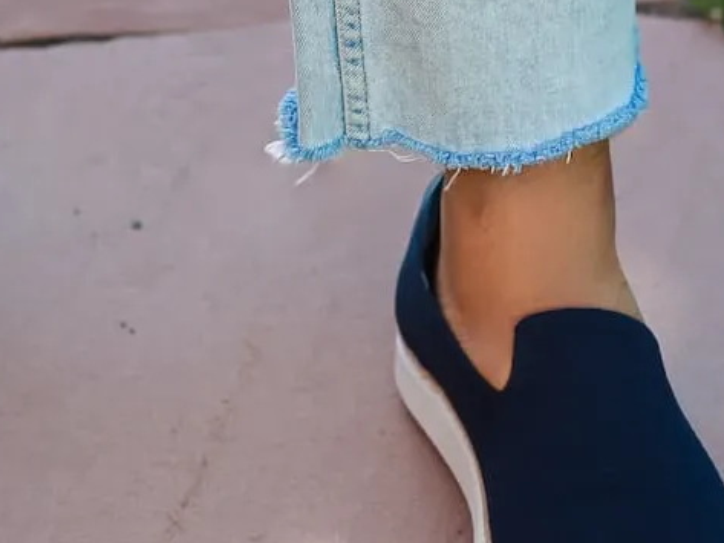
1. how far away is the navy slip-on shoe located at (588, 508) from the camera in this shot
Approximately 1.3 metres.
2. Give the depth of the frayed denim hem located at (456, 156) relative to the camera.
I'd say 1.2 metres.
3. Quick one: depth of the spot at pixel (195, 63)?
Close to 1.6 metres.
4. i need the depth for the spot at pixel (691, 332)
Maybe 1.4 metres.
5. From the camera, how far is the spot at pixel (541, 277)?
About 1.3 metres.
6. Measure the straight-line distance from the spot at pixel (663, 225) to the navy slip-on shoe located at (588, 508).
Just about 0.2 metres.
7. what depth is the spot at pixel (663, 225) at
Estimated at 1.5 metres.
